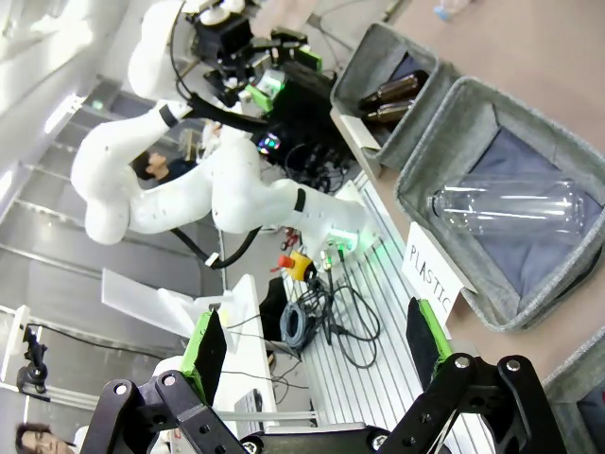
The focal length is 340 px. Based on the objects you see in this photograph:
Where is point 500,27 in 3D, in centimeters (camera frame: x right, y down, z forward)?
(36.8, -38.4, 48.5)

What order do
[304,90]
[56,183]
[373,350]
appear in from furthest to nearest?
[56,183], [304,90], [373,350]

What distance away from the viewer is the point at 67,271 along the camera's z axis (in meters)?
2.79

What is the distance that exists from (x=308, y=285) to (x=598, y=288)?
0.78 m

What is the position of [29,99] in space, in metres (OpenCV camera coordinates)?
(-2.664, -1.314, 2.427)

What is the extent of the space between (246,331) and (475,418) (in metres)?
0.73

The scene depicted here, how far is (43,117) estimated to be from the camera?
2934mm

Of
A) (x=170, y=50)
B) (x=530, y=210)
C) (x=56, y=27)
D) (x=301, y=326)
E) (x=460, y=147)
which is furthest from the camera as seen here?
(x=56, y=27)

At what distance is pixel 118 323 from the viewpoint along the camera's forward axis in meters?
2.88

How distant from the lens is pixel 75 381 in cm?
228.4

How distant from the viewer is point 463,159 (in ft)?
1.62

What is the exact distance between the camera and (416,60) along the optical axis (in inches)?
24.92

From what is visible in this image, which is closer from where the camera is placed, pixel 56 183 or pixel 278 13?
pixel 278 13

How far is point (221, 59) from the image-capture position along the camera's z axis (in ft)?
1.38

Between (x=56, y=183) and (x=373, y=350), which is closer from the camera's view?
(x=373, y=350)

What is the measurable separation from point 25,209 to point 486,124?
3.86 m

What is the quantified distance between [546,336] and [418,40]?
67.2 centimetres

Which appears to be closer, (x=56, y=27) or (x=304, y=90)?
(x=304, y=90)

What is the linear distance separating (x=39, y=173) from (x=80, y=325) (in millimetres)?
1850

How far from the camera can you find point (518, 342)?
1.198 ft

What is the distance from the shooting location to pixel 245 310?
108.3 cm

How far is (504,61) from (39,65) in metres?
3.63

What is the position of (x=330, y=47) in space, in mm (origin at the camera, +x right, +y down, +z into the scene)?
(139, -935, 1556)
